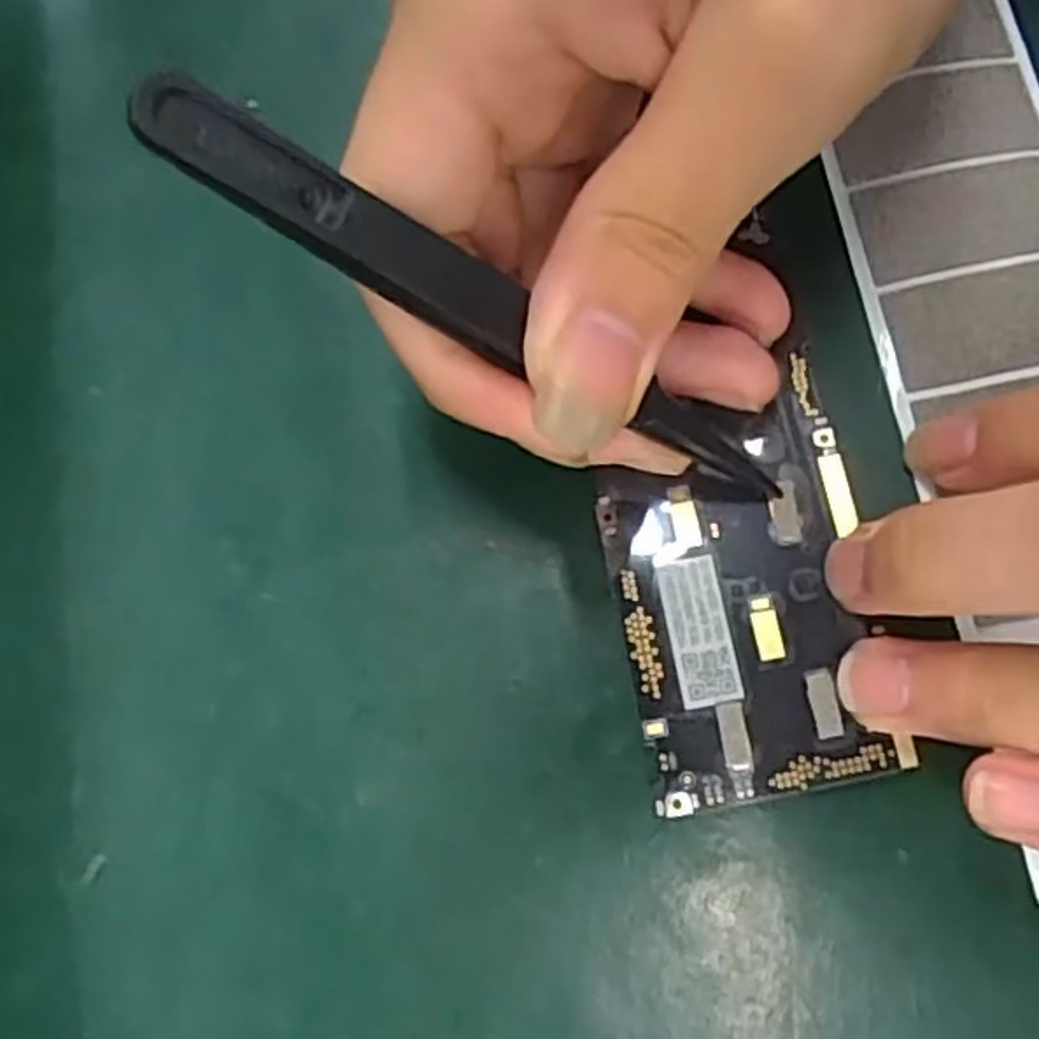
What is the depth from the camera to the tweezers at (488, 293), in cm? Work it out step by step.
Opposite edges: (136, 92), (775, 498)
True span parallel to the image plane ≈ 11.4 cm
Span in the image = √((775 − 136)² + (498 − 92)²) = 757 px
Focal length ≈ 1050 px
Depth = focal length × true span / span in the image = 1050 × 11.4 / 757 = 15.8 cm
